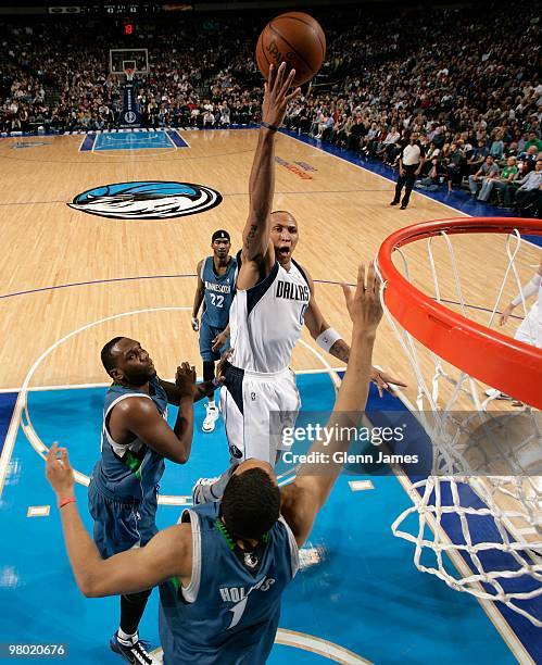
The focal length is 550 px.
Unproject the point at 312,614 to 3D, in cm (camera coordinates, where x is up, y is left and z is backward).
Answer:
(-153, -22, -299)

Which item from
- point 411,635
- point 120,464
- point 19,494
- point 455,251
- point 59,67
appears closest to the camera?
point 120,464

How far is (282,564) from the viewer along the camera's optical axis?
1.53 metres

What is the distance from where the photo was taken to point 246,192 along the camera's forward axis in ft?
40.5

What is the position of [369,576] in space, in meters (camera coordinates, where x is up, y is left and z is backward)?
(-1.43, -0.58, -3.24)

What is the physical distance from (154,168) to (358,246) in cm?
745

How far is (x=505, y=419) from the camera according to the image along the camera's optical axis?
10.9 ft

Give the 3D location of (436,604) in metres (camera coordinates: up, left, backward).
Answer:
(-1.52, -0.92, -3.07)

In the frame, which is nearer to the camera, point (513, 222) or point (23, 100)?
point (513, 222)

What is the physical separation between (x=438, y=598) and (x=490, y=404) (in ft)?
4.77

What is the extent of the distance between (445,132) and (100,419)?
13.8 m

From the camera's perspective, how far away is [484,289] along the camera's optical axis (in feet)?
23.6

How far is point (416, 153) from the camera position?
35.0ft

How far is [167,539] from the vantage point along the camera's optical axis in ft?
4.73

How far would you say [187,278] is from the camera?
7.48 meters

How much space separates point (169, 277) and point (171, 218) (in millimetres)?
2969

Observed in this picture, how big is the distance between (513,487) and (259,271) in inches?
72.1

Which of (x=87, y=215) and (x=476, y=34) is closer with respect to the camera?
(x=87, y=215)

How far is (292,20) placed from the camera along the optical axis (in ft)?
10.8

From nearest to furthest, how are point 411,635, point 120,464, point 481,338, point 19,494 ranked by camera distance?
point 481,338 → point 120,464 → point 411,635 → point 19,494

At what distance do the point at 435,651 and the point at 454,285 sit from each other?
529cm

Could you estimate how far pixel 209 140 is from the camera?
19609 mm

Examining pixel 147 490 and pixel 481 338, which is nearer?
pixel 481 338
